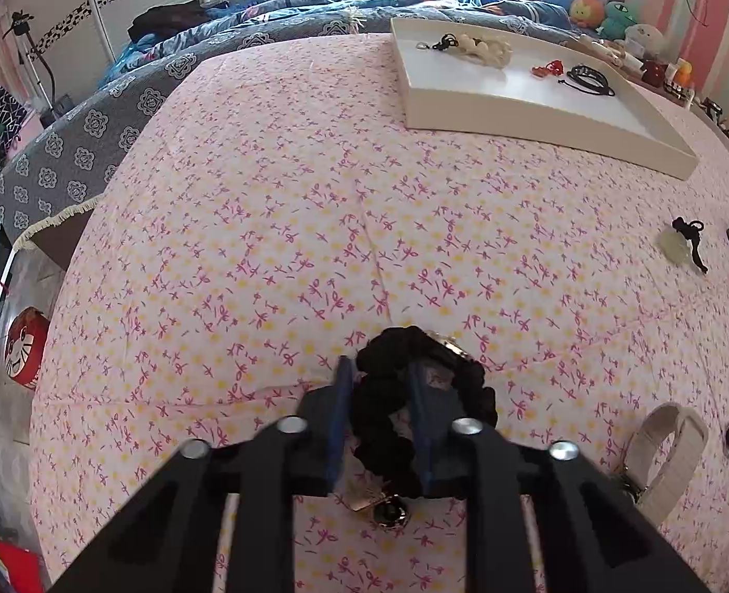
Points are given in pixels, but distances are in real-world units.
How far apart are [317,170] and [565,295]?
16.2cm

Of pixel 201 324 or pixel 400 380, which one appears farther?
pixel 201 324

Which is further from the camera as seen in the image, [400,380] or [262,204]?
[262,204]

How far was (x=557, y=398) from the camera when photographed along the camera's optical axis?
120mm

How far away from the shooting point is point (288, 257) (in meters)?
0.159

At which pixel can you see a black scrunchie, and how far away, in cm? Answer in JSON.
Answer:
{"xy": [379, 413], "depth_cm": 11.3}

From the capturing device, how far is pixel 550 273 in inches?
5.90

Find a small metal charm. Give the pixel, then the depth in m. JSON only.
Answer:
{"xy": [390, 513], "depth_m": 0.101}

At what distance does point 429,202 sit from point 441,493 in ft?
0.488

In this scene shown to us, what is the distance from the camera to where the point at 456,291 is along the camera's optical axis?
14.7cm

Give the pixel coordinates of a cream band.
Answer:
(669, 449)

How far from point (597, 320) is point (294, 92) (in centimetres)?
29.4

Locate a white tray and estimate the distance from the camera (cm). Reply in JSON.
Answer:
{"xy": [539, 120], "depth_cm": 18.7}

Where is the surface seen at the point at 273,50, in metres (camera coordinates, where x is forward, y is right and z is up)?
(0.321, -0.126, 0.323)

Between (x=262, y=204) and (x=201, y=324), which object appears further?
(x=262, y=204)

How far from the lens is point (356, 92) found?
0.791 ft

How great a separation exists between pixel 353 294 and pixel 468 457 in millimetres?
94

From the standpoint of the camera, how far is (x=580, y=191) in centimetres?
18.0

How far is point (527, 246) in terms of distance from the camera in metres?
0.158

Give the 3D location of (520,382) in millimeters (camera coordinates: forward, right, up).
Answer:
(125, 68, -38)

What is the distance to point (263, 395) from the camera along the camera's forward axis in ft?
0.416
